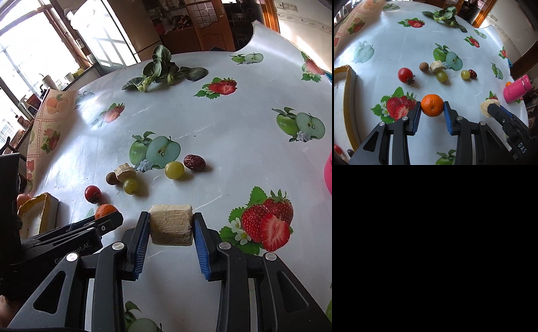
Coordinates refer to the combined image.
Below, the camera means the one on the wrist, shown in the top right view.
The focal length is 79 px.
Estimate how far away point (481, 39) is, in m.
0.320
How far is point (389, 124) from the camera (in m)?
0.068
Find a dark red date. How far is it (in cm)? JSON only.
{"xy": [473, 74], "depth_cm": 19.4}
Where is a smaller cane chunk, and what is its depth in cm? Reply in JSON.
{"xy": [436, 66], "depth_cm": 16.0}
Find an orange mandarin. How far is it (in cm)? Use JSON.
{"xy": [432, 105], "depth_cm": 10.6}
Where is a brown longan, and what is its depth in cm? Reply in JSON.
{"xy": [424, 67], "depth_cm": 16.2}
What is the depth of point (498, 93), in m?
0.207
